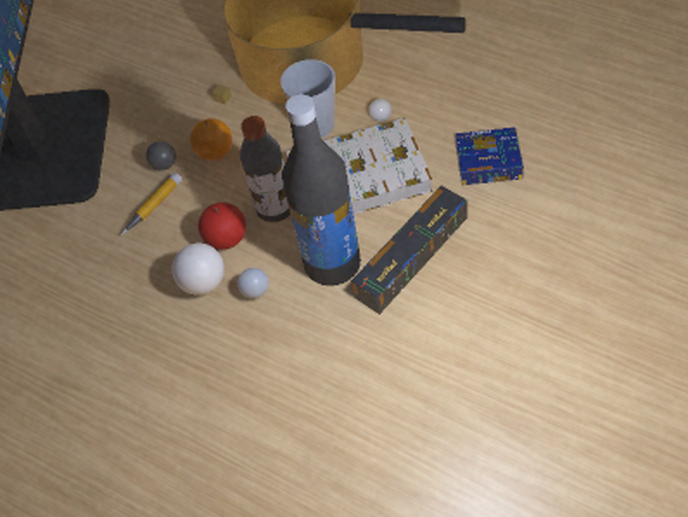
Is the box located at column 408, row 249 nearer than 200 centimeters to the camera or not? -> yep
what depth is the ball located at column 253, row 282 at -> Close to 125 centimeters.
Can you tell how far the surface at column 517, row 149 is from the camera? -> I'd estimate 134 centimeters.
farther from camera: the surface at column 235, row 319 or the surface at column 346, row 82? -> The surface at column 346, row 82, I'd say.
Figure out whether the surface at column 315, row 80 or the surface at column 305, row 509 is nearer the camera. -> The surface at column 305, row 509.
